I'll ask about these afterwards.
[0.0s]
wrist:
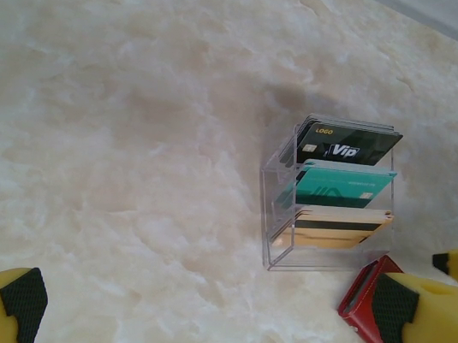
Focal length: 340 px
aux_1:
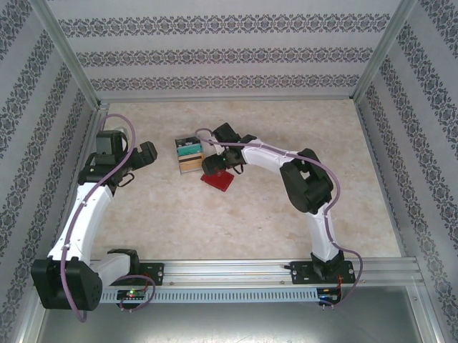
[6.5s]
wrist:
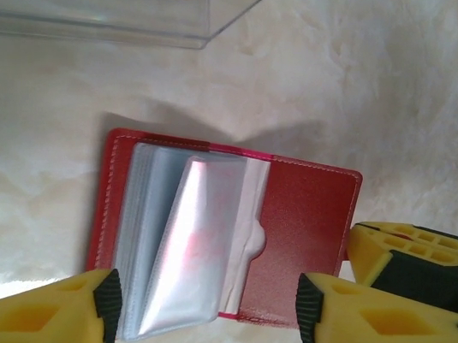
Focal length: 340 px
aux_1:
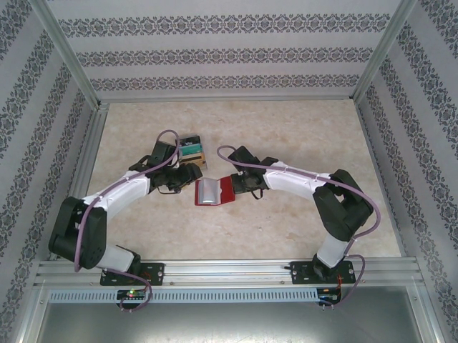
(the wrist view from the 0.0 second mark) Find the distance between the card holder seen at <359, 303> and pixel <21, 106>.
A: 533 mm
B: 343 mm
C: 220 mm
B
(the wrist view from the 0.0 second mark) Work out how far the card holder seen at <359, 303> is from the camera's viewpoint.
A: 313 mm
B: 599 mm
A
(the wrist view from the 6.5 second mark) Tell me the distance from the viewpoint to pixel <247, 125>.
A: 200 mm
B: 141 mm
A
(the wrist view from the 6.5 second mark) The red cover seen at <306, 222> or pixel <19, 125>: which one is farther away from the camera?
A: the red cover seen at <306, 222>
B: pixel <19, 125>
A
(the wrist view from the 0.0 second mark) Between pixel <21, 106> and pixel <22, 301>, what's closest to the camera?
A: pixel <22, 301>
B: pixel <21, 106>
A
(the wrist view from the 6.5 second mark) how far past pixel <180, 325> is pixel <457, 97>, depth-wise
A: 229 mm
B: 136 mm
A
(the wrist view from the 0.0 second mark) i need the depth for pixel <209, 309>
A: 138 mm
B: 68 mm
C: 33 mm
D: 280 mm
D
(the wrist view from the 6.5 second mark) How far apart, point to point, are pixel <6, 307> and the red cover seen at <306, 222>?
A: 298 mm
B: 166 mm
B
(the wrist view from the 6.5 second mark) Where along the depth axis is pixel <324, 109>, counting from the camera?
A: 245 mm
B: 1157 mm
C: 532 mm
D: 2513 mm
A
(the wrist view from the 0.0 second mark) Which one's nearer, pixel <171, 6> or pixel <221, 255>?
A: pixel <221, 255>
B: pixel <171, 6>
A
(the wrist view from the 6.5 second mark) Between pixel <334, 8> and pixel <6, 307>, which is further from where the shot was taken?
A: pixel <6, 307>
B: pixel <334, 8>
B
